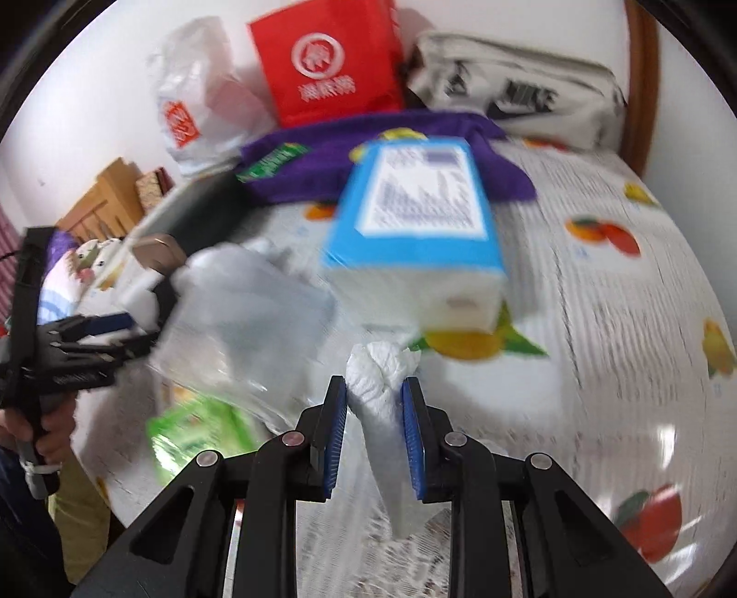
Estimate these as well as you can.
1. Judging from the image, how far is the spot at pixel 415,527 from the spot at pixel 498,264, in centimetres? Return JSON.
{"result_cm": 12.5}
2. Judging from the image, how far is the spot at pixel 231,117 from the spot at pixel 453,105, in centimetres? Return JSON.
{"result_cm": 38.0}
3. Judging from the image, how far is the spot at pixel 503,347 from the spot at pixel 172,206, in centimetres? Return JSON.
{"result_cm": 32.2}
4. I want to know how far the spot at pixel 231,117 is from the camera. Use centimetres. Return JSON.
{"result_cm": 37.0}
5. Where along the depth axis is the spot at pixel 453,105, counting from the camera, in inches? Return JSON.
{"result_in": 13.1}
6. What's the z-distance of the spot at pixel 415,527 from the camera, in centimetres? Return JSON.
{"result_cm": 9.9}
